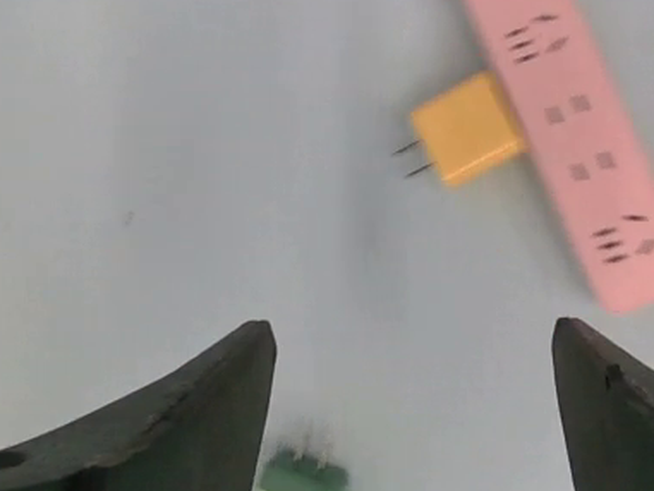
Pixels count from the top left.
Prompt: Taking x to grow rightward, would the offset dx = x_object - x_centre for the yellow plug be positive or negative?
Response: positive

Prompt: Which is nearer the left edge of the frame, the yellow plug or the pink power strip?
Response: the yellow plug

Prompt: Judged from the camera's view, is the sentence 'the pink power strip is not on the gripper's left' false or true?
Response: true

